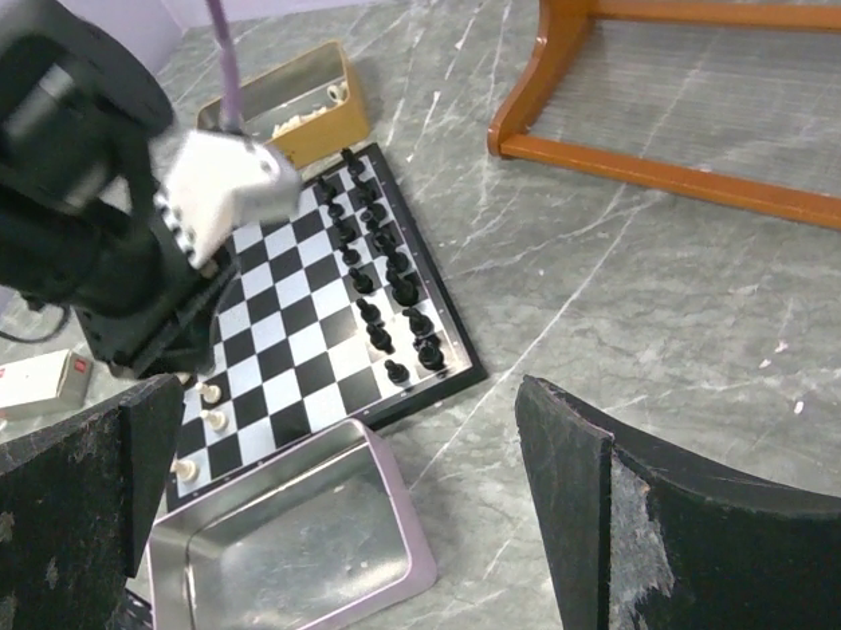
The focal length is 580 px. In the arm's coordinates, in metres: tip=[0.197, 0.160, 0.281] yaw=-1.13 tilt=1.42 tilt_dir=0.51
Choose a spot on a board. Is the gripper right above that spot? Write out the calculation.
Board: at (298, 374)
Where the gripper would land: (535, 554)
Error right in the image ≈ -0.172 m
Error up in the image ≈ 0.149 m
Image right, in the arm's axes = (cos(yaw), sin(yaw)) = (cos(-1.13), sin(-1.13)) = (0.427, -0.904)
Image up, in the arm's axes = (-sin(yaw), cos(yaw)) = (0.904, 0.427)
Move = error right × image right + error up × image up = -0.172 × (0.427, -0.904) + 0.149 × (0.904, 0.427) = (0.061, 0.219) m
Goal = tip + move = (0.197, 0.160) + (0.061, 0.219) = (0.258, 0.379) m
Length of the move = √(0.061² + 0.219²) = 0.227 m
Lined up (within 0.02 m)? 0.227 ≥ 0.02, so no
